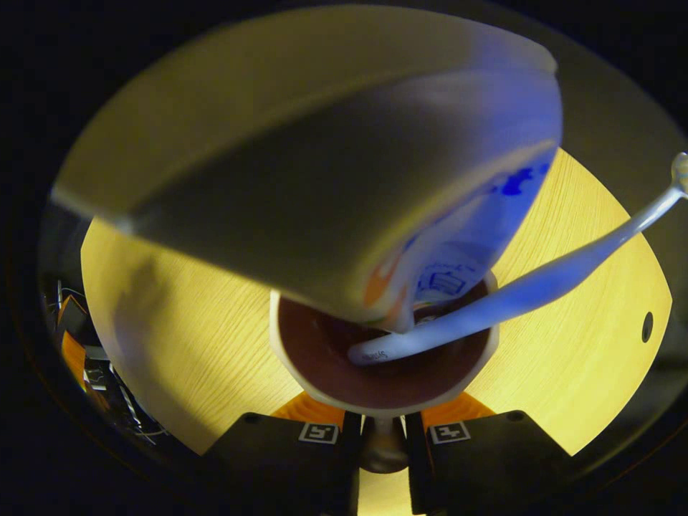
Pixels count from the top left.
the surface at x=462, y=415 z distance from camera = 0.061 m.
the surface at x=280, y=396 range from camera = 0.160 m.
direct distance the surface at x=462, y=415–the surface at x=218, y=274 = 0.222 m.
closer one (the surface at x=315, y=424, the surface at x=230, y=395) = The surface at x=315, y=424.
depth at the surface at x=269, y=396 = 0.161 m.
the surface at x=218, y=274 camera distance = 0.199 m.
